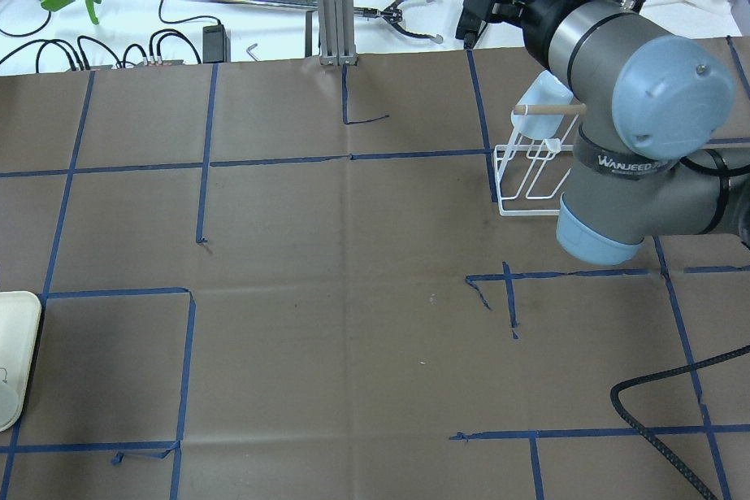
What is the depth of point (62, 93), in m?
1.088
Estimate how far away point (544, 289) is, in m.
0.865
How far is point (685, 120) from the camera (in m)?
0.398
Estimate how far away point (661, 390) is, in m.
0.794
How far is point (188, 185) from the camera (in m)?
0.979
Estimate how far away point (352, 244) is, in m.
0.911
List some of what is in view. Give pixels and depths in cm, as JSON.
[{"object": "black power adapter", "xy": [216, 45], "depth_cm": 120.2}, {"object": "grey claw tool", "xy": [392, 14], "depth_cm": 121.4}, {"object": "aluminium frame post", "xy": [336, 18], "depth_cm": 97.5}]
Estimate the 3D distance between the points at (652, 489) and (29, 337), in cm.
91.2
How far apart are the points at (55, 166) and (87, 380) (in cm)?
41.6
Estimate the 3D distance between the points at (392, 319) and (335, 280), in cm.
10.9
